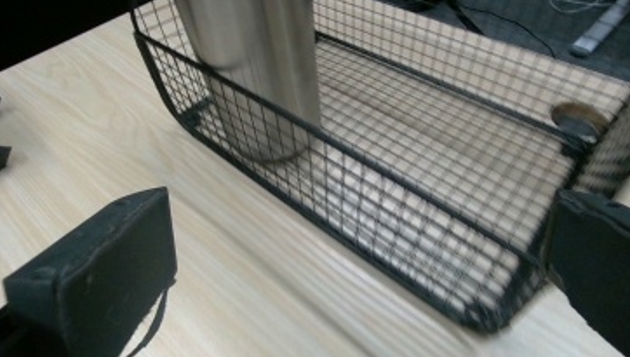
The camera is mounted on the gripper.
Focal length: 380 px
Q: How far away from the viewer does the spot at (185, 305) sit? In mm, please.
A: It's 257 millimetres away.
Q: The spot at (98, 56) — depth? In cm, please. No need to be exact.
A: Maybe 46 centimetres.
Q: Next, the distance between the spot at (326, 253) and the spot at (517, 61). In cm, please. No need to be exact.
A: 30 centimetres or so.
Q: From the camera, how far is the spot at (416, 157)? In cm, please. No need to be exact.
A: 32 centimetres.
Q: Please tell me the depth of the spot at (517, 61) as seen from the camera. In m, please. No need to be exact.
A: It's roughly 0.40 metres from the lens.
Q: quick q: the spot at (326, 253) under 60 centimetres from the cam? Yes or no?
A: yes
